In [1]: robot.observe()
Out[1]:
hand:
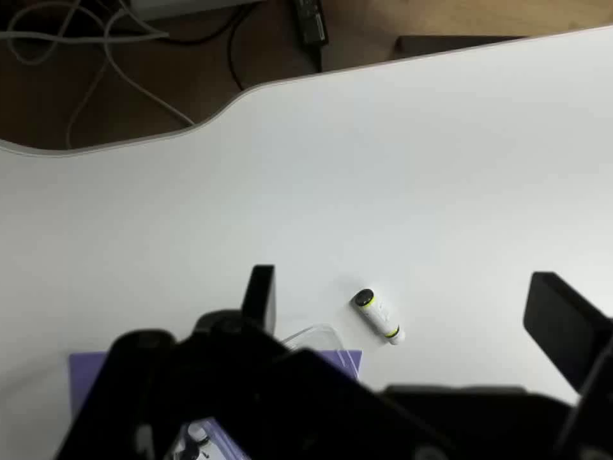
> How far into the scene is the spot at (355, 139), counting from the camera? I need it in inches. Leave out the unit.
18.4
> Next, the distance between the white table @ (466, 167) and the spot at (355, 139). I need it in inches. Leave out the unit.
5.1
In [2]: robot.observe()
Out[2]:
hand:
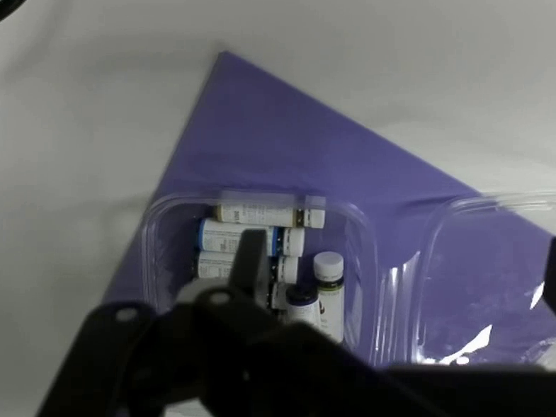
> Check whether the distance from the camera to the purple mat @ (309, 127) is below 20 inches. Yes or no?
Yes.
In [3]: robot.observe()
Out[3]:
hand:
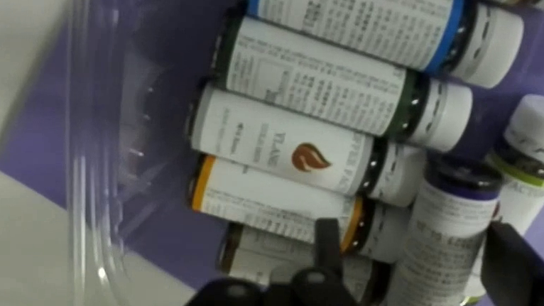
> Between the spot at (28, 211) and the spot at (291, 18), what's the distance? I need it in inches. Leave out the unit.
5.6
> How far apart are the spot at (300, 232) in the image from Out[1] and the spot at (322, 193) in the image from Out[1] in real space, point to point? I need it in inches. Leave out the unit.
1.9
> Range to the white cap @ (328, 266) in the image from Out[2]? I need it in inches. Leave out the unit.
14.6
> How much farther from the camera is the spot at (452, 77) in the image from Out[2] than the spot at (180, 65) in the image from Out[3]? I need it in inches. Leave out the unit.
5.9
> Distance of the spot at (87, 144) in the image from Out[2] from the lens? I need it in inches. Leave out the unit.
15.1
